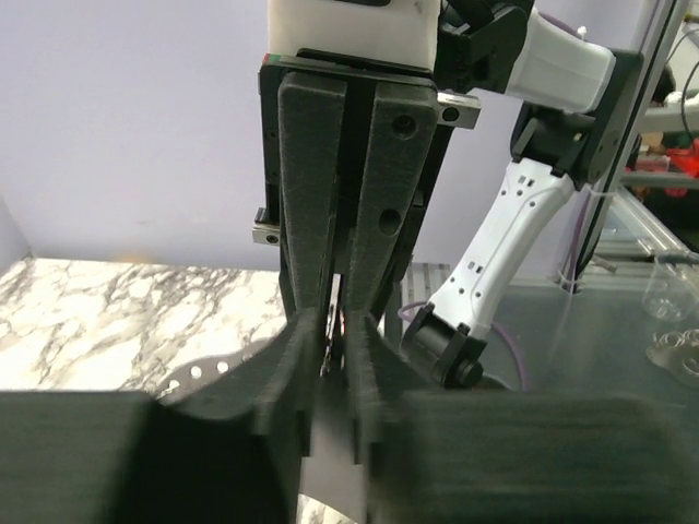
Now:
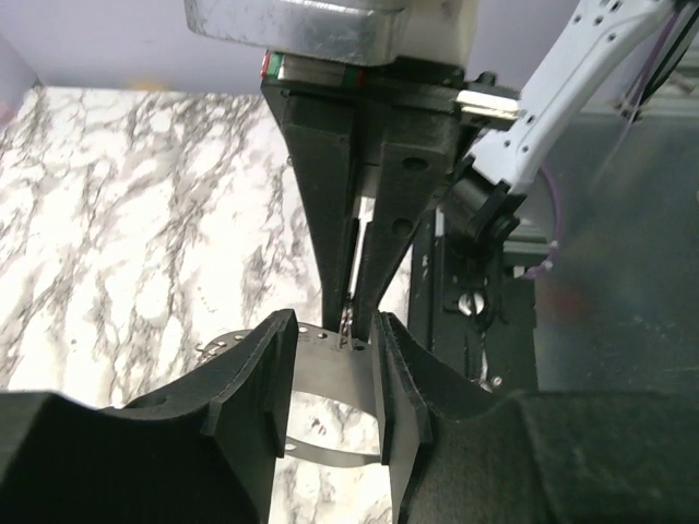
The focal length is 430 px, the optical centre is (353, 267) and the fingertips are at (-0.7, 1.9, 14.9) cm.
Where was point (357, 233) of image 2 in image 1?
[332, 283]
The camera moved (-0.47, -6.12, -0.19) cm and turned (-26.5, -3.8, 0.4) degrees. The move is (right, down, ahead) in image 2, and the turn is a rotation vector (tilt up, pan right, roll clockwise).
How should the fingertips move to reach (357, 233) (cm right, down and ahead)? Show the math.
In image 1: (332, 283)
Lens distortion: small
Without the rotation = (332, 283) rotated by (26.5, 3.8, -0.4) degrees = (360, 72)
Shift in y = 72 - 233 = -161 px
Pixels from centre = 72 - 267 = -195 px
Depth = (focal length * move down - pixels from centre * move ahead) / shift = (430 * (-6.12) - (-195) * (-0.19)) / (-161) = (-2631.6 - 37.05) / (-161) = -2668.65 / (-161) = 16.6 cm
Right of the camera = (x - centre x) * depth / focal length = (357 - 353) * 16.6 / 430 = 0.2 cm
Down from the camera = (y - centre y) * depth / focal length = (233 - 267) * 16.6 / 430 = -1.3 cm
Offset = (right, down, depth) - fingertips = (0.2, -1.3, 16.6) - (-0.7, 1.9, 14.9) = (0.9, -3.2, 1.7) cm
Between the fingers? no
